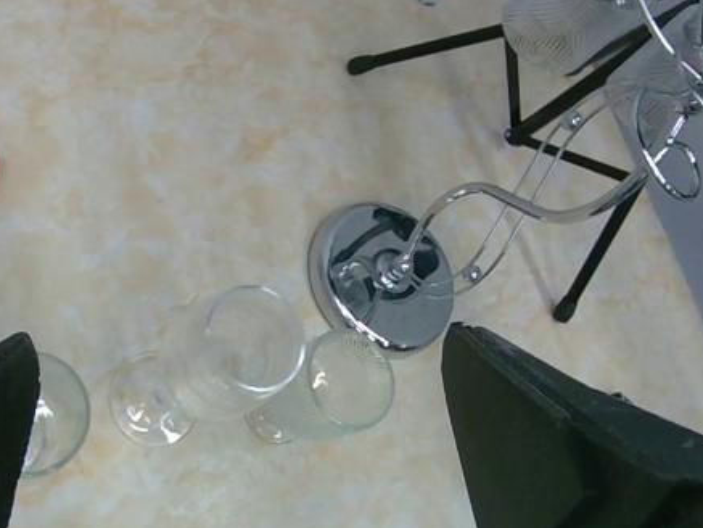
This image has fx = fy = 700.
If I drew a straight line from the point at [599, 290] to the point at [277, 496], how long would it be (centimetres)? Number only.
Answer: 45.8
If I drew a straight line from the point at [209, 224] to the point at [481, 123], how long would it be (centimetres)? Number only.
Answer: 37.7
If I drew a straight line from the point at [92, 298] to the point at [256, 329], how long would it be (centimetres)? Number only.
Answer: 19.6
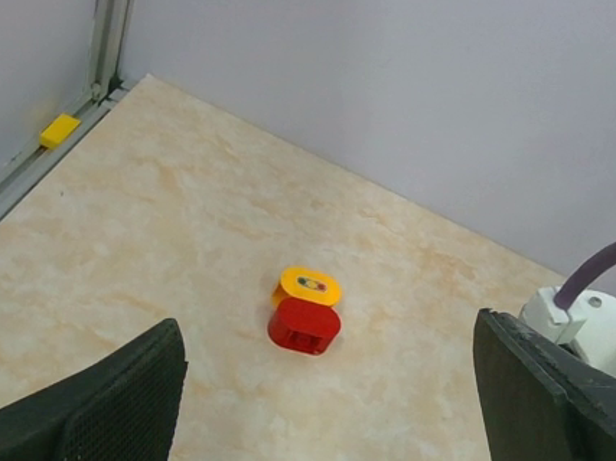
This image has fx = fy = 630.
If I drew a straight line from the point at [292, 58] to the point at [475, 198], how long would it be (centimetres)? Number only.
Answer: 28.9
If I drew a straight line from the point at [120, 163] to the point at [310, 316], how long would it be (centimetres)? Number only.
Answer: 27.0
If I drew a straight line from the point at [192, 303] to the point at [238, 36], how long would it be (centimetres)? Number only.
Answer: 33.2
